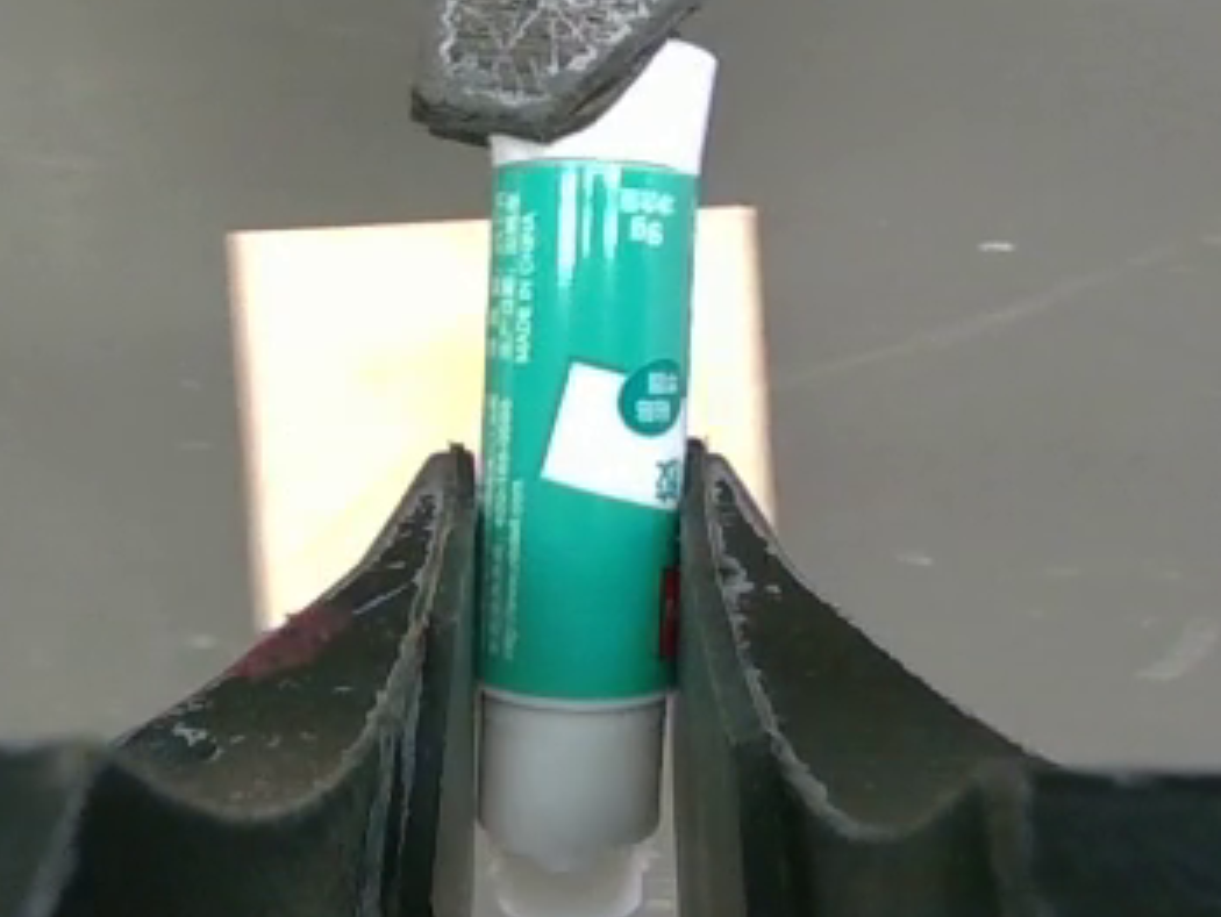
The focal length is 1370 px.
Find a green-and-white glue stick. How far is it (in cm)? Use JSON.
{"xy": [591, 312], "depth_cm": 12.1}
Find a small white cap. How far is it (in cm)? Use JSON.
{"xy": [566, 775], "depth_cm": 12.2}
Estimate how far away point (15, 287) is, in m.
0.360
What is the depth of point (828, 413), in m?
0.458
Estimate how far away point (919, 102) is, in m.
0.469
